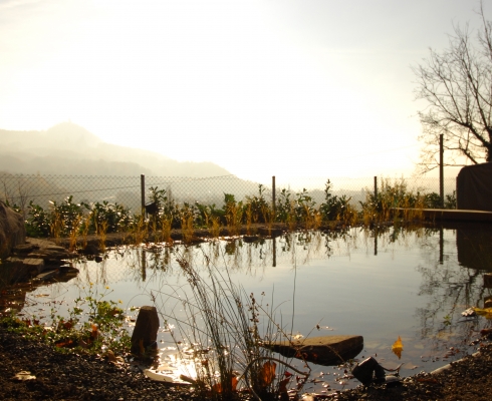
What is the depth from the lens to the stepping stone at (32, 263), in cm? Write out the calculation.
Edges: (23, 259), (42, 270)
Actual span across the line of sight ≈ 26.2 cm
Span in pixels = √((42 − 23)² + (270 − 259)²) = 22 px
Focal length ≈ 470 px
Depth = focal length × actual span ÷ span in pixels = 470 × 26.2 ÷ 22 = 559.7 cm
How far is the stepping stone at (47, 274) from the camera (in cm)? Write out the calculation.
Edges: (33, 279), (59, 271)
Actual span across the line of sight ≈ 32.5 cm
Span in pixels = √((59 − 33)² + (279 − 271)²) = 27 px
Depth = focal length × actual span ÷ span in pixels = 470 × 32.5 ÷ 27 = 565.7 cm
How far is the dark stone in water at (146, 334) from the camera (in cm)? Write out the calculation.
Edges: (149, 306), (141, 357)
Actual span across the line of sight ≈ 35.9 cm
Span in pixels = √((149 − 141)² + (357 − 306)²) = 52 px
Depth = focal length × actual span ÷ span in pixels = 470 × 35.9 ÷ 52 = 324.5 cm
